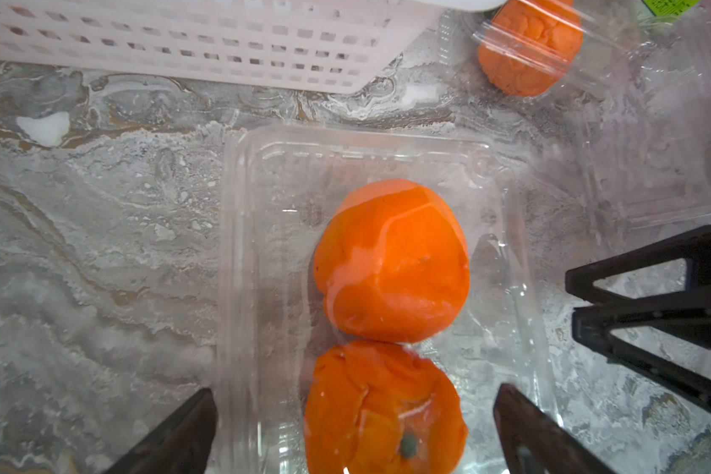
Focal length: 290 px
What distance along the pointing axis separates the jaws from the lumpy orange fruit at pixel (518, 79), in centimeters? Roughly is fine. 18 centimeters.
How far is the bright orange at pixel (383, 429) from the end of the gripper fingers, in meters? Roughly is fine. 0.02 meters.
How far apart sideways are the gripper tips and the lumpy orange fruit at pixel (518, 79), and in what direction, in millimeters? Right: 122 millimeters.
